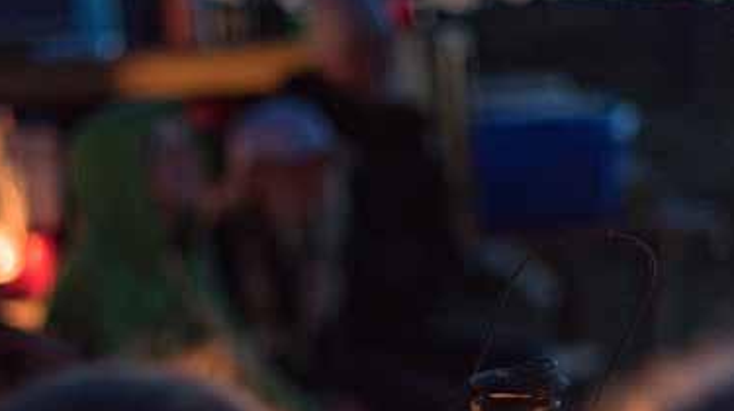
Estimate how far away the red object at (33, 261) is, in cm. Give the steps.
Edges: (46, 234), (22, 298)
Real size: about 21.6 cm
Size in the image = sqrt((46 - 22)^2 + (298 - 234)^2) = 68 px
Focal length: about 2130 px
Distance = focal length * real size / size in the image = 2130 * 21.6 / 68 = 676.6 cm
